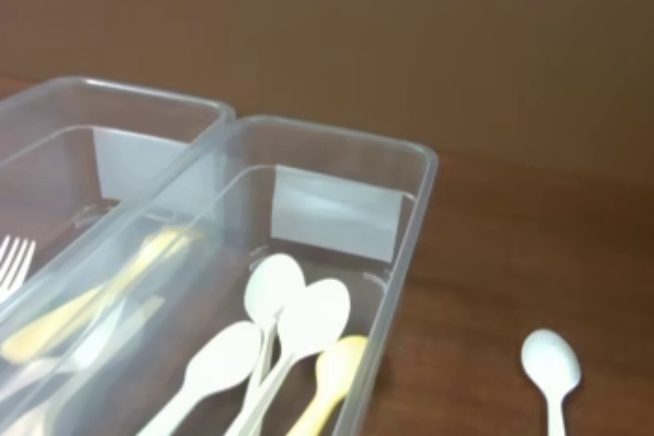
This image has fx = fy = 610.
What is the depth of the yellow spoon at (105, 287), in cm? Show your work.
Real size: about 12.7 cm
Edges: (6, 359), (188, 229)
Apparent size = sqrt((188 - 6)^2 + (359 - 229)^2) = 224 px
Distance = focal length * real size / apparent size = 610 * 12.7 / 224 = 34.6 cm
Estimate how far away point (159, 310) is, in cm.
37.2
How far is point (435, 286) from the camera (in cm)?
43.5
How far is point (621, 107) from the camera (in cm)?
58.3
